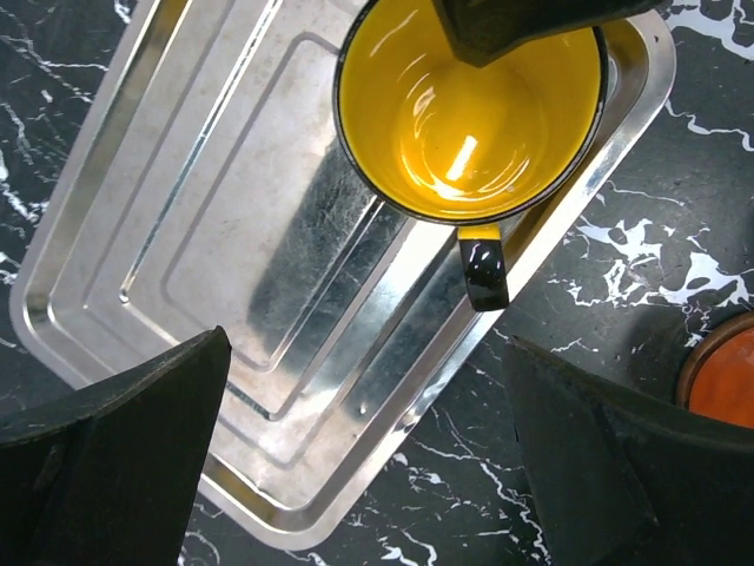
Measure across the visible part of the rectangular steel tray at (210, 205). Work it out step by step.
Real size ≈ 25.8 cm
Opposite edges: (95, 101), (449, 379)
Apparent size = √((449 - 95)² + (379 - 101)²) = 450 px
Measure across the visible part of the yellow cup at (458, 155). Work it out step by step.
Real size ≈ 7.7 cm
Opposite edges: (339, 135), (568, 175)
Apparent size = √((568 - 339)² + (175 - 135)²) = 232 px
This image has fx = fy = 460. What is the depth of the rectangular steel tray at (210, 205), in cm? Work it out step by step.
Distance = focal length · real size / apparent size = 460 · 25.8 / 450 = 26.4 cm
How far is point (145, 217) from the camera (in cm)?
28.2
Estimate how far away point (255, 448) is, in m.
0.287
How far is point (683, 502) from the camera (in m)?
0.063
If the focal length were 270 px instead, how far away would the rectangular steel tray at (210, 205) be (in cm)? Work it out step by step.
Distance = focal length · real size / apparent size = 270 · 25.8 / 450 = 15.5 cm
